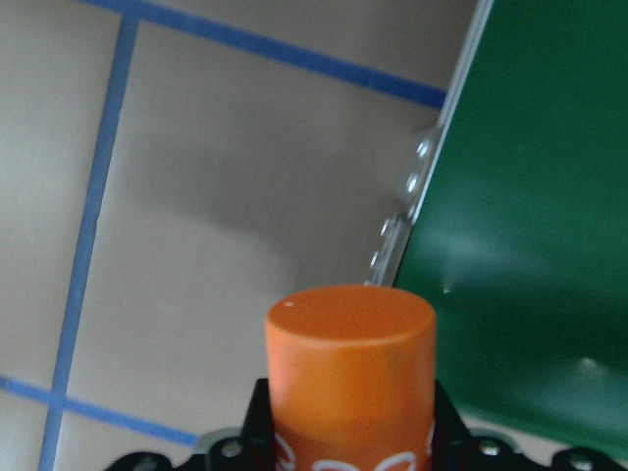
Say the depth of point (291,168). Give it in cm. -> 26.1 cm.
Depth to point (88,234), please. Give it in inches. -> I'd say 10.8 in.
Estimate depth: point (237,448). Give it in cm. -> Approximately 11.0 cm.
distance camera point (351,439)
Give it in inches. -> Approximately 4.7 in.
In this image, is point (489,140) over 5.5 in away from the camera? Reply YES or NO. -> YES.
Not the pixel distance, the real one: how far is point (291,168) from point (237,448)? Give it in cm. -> It's about 17.6 cm.
